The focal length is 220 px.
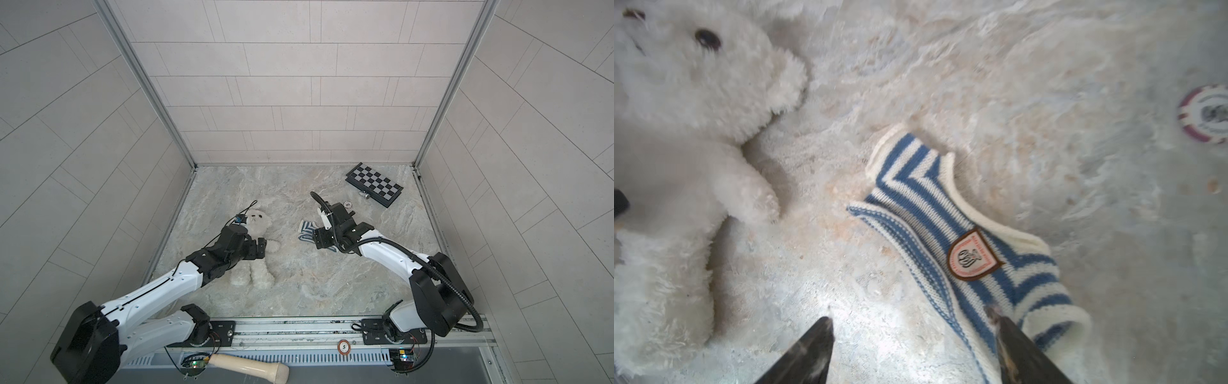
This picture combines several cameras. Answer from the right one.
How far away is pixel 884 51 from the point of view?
0.225 m

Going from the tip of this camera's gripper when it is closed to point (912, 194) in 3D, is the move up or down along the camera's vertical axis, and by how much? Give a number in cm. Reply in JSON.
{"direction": "up", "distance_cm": 5.9}

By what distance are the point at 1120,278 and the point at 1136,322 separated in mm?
27

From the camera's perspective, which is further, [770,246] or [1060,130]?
[770,246]

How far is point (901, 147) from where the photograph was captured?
17.9cm

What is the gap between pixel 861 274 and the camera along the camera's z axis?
19.7 cm

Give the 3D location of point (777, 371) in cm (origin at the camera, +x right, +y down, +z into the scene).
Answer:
(-4.0, 4.7, 6.5)

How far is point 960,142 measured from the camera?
0.193m

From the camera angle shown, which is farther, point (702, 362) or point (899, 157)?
point (702, 362)

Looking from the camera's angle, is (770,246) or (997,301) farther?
(770,246)

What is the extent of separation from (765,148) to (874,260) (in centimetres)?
17.7

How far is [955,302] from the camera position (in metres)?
0.160

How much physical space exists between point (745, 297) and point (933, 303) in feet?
0.639

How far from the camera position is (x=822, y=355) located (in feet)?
0.267

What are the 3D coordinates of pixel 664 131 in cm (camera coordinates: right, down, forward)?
(-21.0, -6.1, 18.4)

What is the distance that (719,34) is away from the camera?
0.194m

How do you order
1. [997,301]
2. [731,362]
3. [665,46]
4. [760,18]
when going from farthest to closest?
[760,18]
[731,362]
[665,46]
[997,301]

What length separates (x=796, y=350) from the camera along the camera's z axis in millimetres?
73

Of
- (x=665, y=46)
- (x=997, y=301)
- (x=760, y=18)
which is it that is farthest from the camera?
(x=760, y=18)

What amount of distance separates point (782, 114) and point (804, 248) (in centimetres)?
14.5

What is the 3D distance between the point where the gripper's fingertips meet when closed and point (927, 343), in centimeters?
9.9

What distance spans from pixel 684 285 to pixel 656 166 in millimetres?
100

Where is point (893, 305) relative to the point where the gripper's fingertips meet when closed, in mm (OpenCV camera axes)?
(-13, 29, 92)

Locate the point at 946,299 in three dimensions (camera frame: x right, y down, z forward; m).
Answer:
(0.028, 0.065, 0.161)

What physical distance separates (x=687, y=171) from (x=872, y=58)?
0.660 ft

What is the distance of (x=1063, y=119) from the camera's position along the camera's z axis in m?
0.175

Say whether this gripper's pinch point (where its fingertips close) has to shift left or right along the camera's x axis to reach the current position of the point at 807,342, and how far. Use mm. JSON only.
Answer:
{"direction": "left", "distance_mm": 35}
